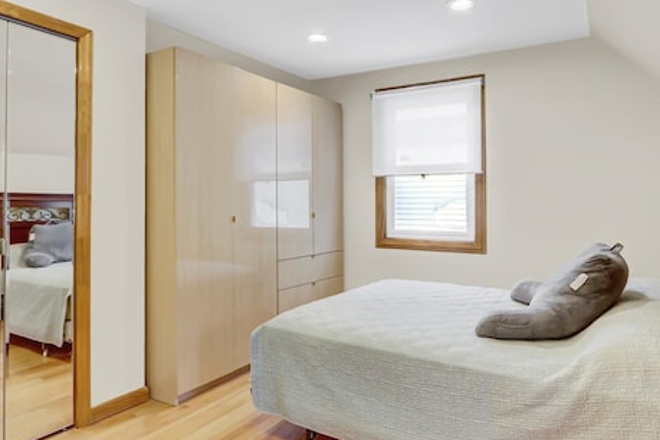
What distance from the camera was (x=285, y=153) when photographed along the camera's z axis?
361cm

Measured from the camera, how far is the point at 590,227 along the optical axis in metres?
3.08

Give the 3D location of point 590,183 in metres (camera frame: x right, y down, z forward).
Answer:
(1.93, -0.27, 3.07)

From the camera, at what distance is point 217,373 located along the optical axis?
3077 mm

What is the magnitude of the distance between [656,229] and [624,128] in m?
0.74

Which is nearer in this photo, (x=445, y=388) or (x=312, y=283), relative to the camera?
(x=445, y=388)

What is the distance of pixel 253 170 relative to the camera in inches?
130

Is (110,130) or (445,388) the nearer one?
(445,388)

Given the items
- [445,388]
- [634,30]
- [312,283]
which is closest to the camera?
[445,388]

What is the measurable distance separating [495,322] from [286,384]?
1.03 meters

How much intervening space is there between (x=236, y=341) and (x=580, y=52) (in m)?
3.28

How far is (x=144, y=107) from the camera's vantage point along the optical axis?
113 inches

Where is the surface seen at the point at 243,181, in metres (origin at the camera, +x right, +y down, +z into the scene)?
(-0.61, -0.28, 3.23)

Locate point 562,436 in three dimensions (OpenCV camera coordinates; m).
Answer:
(0.81, 0.75, 1.46)

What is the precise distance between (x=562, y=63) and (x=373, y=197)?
1.93 metres

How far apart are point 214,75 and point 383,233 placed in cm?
201

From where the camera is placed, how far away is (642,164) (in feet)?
9.47

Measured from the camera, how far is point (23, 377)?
2.45m

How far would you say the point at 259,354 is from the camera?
227 centimetres

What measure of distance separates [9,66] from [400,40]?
2375mm

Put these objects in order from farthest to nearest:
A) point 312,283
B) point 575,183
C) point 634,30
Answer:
point 312,283 → point 575,183 → point 634,30

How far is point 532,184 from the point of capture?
3306mm
